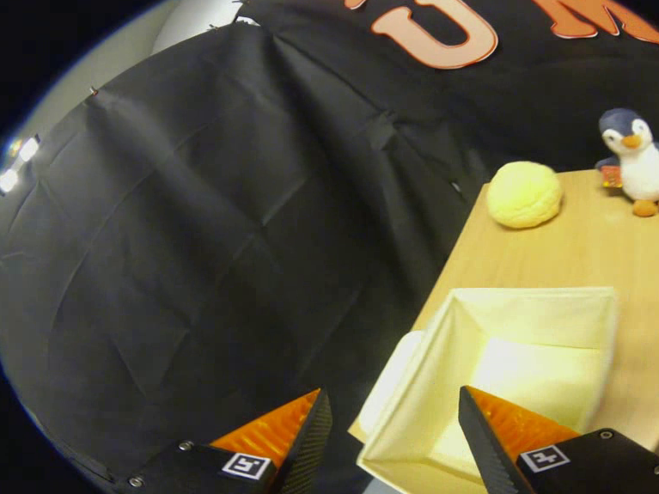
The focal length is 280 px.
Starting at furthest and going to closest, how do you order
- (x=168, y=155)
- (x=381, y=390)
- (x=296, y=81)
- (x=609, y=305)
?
(x=296, y=81) > (x=168, y=155) > (x=381, y=390) > (x=609, y=305)

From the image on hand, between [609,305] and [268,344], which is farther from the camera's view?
[268,344]

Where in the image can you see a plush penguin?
(641, 163)

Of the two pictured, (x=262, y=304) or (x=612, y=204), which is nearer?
(x=612, y=204)

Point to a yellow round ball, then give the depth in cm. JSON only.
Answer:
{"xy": [524, 193], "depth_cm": 43.8}

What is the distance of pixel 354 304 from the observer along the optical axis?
2.957 feet

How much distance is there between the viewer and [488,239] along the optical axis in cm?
58.2

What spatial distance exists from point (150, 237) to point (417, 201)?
0.90 meters

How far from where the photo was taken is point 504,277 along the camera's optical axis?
47.2 centimetres

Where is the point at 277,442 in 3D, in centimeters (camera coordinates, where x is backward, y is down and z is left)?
(-8.1, 8.2, 2.5)

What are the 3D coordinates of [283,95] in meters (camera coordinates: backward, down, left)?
(-0.788, -0.562, 0.175)

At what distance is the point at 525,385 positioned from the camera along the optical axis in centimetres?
27.1

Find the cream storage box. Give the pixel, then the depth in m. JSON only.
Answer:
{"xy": [585, 320], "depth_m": 0.195}

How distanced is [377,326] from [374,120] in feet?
2.71

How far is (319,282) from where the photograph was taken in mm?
830

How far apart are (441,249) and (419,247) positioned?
120 millimetres

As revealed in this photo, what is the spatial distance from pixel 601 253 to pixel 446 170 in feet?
2.35

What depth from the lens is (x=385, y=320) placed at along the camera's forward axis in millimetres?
963

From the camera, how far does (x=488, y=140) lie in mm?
748

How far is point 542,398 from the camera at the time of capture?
23.6 cm
